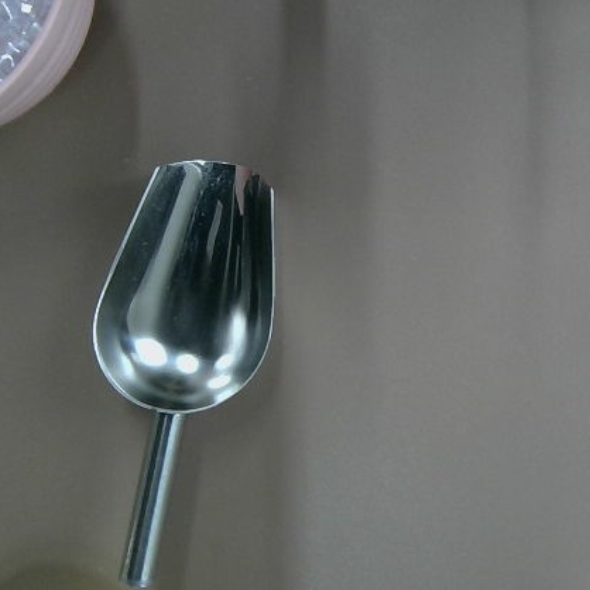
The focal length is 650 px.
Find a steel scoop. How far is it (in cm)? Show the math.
Pixel: (189, 315)
Edge pixels: (94, 338), (234, 395)
Size in pixels = sqrt((234 - 94)^2 + (395 - 338)^2) = 151 px
Actual size: about 8.2 cm
Distance from the camera = focal length * actual size / size in pixels = 650 * 8.2 / 151 = 35.3 cm
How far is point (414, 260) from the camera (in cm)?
40.0
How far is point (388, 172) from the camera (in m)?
0.398
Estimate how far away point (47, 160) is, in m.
0.397
